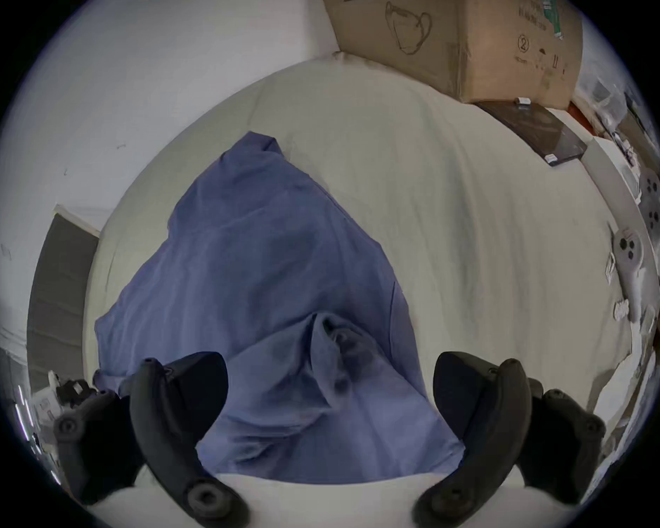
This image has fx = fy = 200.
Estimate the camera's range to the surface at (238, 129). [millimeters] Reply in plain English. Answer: 309 mm.
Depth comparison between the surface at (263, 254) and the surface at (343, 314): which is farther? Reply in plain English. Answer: It would be the surface at (263, 254).
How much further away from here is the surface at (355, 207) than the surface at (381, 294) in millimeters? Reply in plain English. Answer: The surface at (355, 207) sits 31 mm further back.
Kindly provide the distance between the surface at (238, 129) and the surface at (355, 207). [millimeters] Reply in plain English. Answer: Straight line: 325 mm.
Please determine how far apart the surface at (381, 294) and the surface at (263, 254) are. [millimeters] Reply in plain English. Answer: They're about 123 mm apart.
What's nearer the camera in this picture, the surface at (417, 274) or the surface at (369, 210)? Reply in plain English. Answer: The nearer one is the surface at (417, 274).
